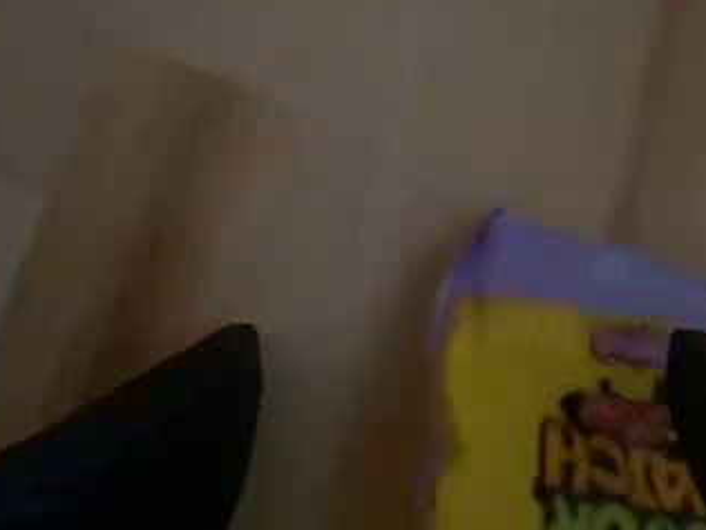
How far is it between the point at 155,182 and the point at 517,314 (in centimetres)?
5.7

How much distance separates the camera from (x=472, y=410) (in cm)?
10.3

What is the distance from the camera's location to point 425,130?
0.121 metres

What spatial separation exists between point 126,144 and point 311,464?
55 millimetres

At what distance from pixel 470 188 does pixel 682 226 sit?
0.151ft

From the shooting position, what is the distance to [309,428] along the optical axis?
112mm

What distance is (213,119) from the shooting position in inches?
4.37

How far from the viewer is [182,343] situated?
108 mm

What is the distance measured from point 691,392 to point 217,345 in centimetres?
6.5

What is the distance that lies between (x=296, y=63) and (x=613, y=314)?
64 mm

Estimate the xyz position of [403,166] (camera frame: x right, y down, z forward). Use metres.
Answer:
(0.008, -0.016, 0.119)

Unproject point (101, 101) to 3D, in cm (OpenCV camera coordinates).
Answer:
(-3.6, -2.4, 10.6)

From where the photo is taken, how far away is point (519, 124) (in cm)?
12.6

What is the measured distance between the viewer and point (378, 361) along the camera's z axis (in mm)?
116

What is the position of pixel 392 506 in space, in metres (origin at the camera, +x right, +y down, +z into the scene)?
(0.006, 0.038, 0.115)

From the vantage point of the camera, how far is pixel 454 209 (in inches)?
4.79

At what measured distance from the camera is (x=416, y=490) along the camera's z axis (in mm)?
117

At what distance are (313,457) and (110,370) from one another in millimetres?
32
